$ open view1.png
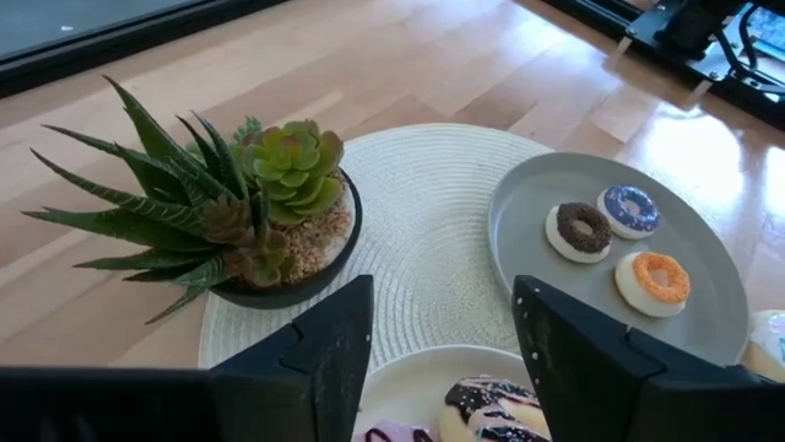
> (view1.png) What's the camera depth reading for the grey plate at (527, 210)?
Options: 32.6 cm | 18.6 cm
32.6 cm
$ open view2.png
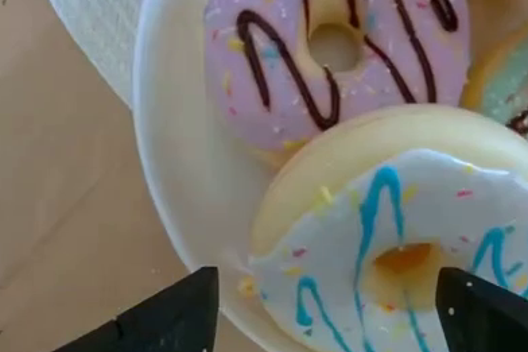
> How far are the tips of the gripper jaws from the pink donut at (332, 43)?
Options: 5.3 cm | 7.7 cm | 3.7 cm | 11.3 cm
7.7 cm
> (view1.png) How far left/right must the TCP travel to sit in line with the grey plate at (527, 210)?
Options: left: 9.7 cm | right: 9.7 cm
right: 9.7 cm
